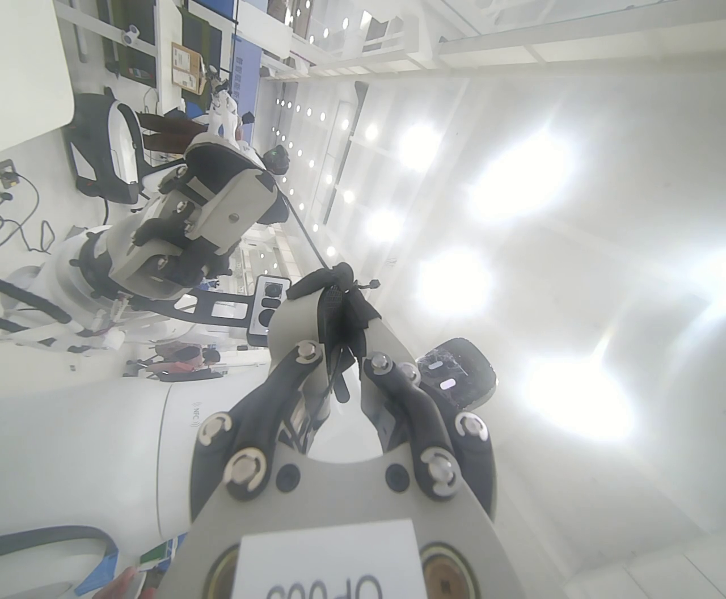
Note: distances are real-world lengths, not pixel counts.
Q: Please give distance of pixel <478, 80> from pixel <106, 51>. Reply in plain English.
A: Looks like 3.44m.
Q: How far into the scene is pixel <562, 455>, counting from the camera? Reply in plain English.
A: Roughly 2.15m.
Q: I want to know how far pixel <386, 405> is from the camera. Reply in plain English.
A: Somewhere near 0.09m.
